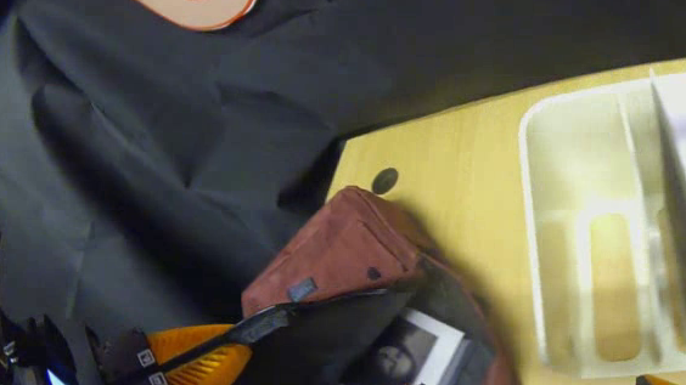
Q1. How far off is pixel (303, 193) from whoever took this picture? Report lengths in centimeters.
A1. 81.0

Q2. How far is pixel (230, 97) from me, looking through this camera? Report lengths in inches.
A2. 29.5

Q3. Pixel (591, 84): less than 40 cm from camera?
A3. No.

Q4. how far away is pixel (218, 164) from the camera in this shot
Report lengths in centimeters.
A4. 78.4

